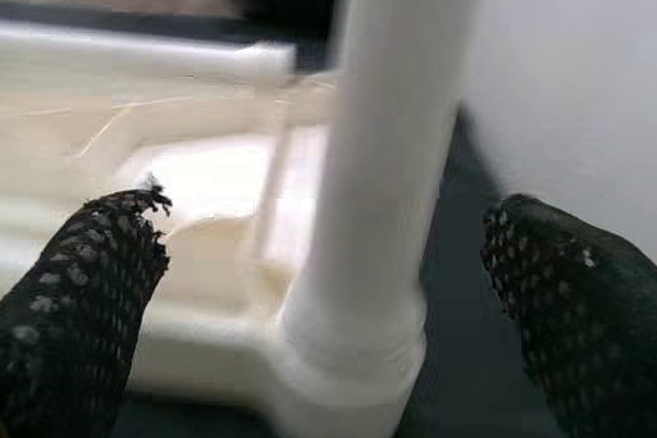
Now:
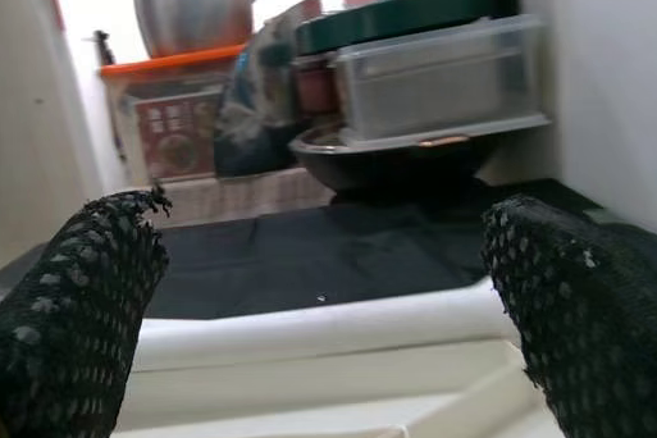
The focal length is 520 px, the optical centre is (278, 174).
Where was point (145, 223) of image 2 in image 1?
on the gripper
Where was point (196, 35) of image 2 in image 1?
out of view
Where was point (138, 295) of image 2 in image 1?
on the gripper
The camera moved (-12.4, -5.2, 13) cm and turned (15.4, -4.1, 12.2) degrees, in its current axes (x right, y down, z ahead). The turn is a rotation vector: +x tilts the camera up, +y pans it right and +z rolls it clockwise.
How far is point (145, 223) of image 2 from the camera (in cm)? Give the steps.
In image 1: it moves with the camera, so can't triangulate
Estimated depth ≈ 9.3 cm
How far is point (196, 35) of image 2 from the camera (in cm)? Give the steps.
In image 1: out of view, so can't triangulate
Estimated depth ≈ 113.2 cm
